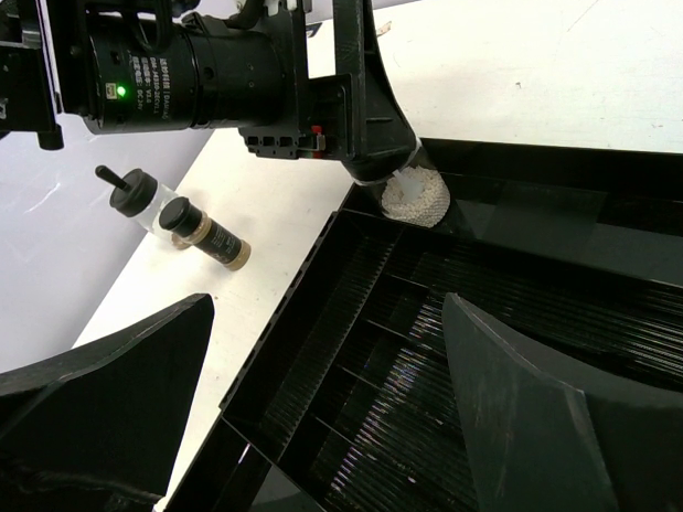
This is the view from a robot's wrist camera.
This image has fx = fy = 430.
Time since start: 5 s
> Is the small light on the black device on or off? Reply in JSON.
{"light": "on"}
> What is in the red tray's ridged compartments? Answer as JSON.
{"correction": "The tray is black, not red", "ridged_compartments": "they look empty"}
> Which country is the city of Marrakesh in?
Morocco
> How far does the surface at <661, 341> lie from the point of view of this shot (mm)?
260 millimeters.
> Please report the distance between the lens and the surface at <46, 237>. I need it in mm.
The depth is 631 millimeters.
> What's the camera's distance to the slimmer brown bottle seen at <206, 236> (mm)?
Looks like 483 millimeters.
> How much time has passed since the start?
5 s
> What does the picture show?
A black robotic gripper holds a pale, textured round object by a black compartmented tray on a white table, with two small containers to the left.
